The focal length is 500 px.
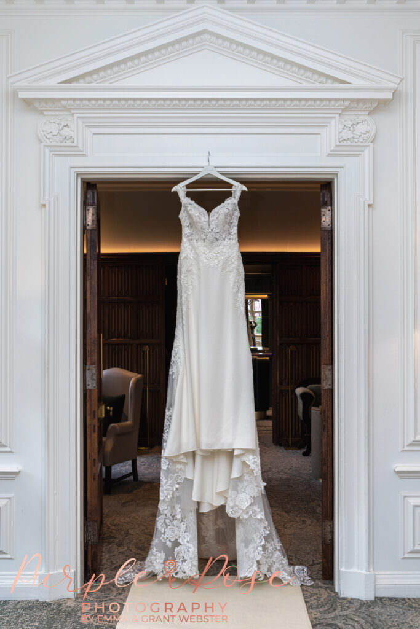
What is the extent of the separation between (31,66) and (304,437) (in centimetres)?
493

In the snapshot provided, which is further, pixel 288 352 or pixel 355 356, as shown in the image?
pixel 288 352

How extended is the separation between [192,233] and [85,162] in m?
0.70

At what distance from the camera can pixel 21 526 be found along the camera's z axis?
275 centimetres

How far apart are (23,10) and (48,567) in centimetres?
308

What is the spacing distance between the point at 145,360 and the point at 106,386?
3.62ft

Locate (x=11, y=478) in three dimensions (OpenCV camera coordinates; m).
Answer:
(-1.10, 0.91, 2.76)

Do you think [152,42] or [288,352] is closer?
[152,42]

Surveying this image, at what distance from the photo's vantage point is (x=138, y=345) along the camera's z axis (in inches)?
241

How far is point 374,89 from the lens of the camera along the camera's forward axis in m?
2.73

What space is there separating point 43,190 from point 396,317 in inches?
82.2

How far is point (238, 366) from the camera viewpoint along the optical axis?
9.21ft

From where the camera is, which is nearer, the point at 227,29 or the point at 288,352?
the point at 227,29

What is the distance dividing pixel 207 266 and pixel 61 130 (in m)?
1.10

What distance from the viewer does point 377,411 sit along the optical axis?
2.80 metres

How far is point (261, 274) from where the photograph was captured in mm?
7961

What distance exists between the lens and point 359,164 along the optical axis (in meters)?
2.79

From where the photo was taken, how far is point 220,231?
2850mm

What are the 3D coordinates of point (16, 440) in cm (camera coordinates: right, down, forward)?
(-107, 70, 278)

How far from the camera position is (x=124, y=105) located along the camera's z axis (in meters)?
2.74

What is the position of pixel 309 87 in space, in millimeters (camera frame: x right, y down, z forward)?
(548, -1250, 2744)
